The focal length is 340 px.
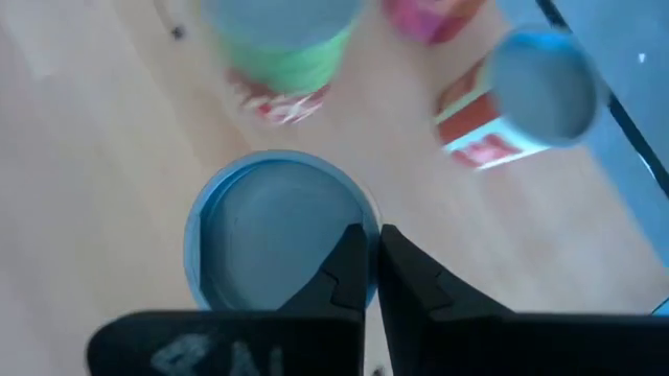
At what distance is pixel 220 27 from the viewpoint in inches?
4.86

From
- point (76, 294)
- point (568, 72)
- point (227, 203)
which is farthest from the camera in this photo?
point (76, 294)

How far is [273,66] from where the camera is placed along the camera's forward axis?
135 mm

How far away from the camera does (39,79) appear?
0.317m

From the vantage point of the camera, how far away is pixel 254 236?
0.379 ft

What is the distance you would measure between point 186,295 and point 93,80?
22.6cm

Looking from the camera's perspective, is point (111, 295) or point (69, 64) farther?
point (69, 64)

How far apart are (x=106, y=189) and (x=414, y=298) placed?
0.336 m

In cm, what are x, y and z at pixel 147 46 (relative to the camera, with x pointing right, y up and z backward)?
(-18.6, 14.1, -33.9)

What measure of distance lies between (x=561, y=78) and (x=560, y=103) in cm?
1.4

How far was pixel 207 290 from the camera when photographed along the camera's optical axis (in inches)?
4.40

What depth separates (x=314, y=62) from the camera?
136mm

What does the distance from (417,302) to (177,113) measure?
333 mm

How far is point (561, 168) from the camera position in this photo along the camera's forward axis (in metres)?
0.226

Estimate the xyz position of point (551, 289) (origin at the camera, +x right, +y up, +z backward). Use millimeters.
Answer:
(139, -66, -211)

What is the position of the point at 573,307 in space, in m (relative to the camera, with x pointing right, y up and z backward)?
(0.153, -0.077, -0.212)

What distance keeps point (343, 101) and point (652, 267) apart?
0.235m

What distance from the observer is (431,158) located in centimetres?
21.2

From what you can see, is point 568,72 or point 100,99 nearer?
point 568,72

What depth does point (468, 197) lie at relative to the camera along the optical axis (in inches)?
8.34

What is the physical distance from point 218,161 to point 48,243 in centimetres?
16.4

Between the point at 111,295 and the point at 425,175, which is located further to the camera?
the point at 111,295

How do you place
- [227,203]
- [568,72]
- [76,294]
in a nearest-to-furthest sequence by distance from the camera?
1. [227,203]
2. [568,72]
3. [76,294]
